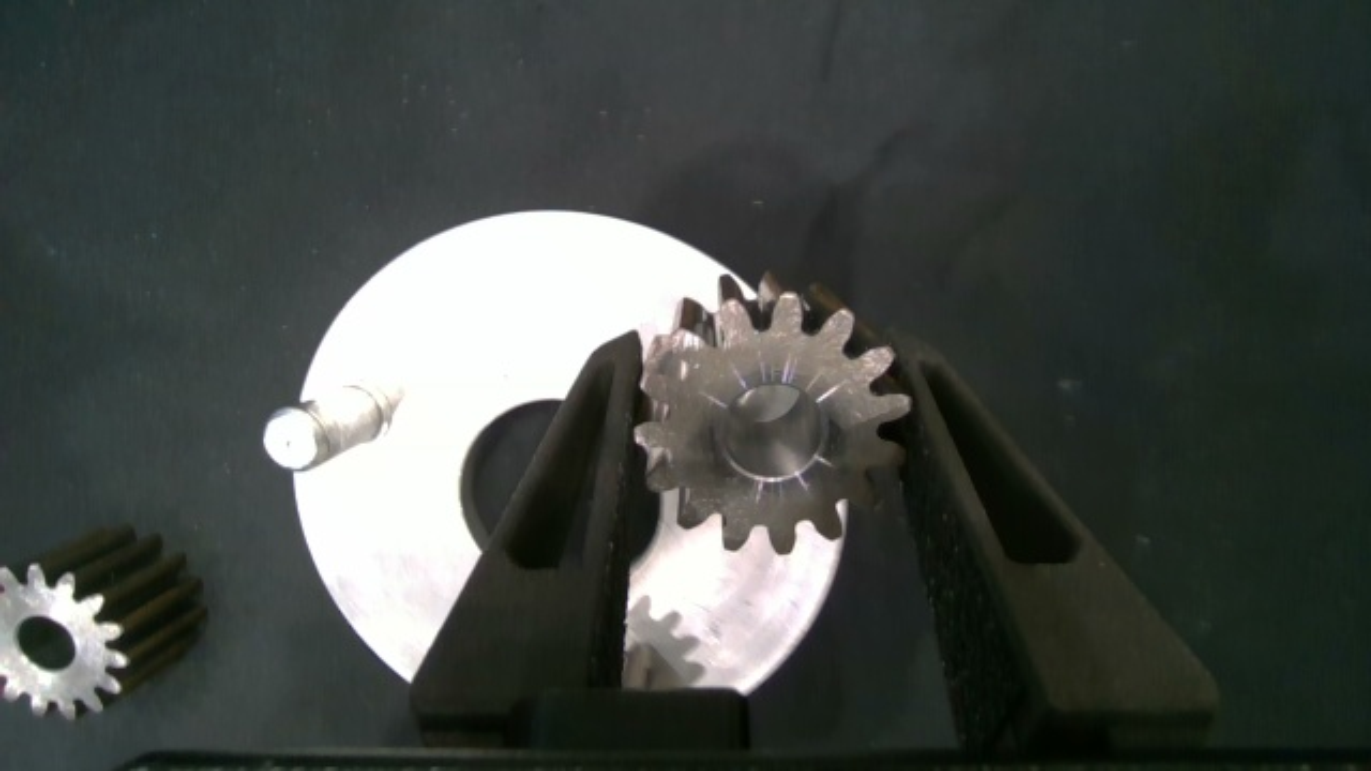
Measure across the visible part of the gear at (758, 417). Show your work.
True size ≈ 3.8 cm
Endpoints: (644, 373), (884, 466)
Size in pixels = √((884 − 644)² + (466 − 373)²) = 257 px
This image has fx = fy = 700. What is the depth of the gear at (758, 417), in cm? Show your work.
Distance from the camera = focal length × true size / size in pixels = 700 × 3.8 / 257 = 10.4 cm
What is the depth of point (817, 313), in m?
0.106
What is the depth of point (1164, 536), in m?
0.166
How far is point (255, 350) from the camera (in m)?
0.177
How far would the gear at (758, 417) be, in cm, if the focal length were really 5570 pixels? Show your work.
Distance from the camera = focal length × true size / size in pixels = 5570 × 3.8 / 257 = 82.4 cm
